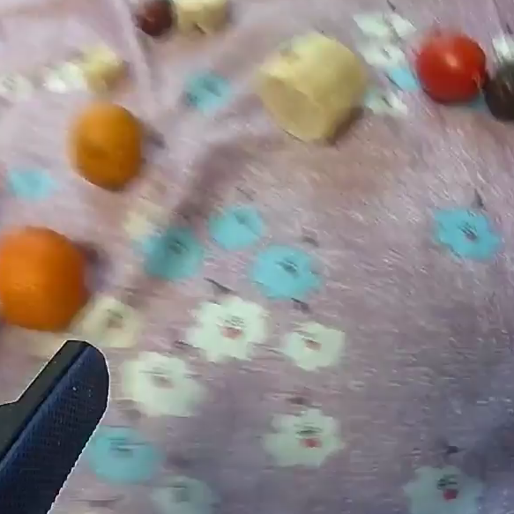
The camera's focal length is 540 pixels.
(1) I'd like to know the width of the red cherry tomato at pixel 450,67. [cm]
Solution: Roughly 2.9 centimeters.
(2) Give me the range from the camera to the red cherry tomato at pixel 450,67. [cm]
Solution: Roughly 20.9 centimeters.
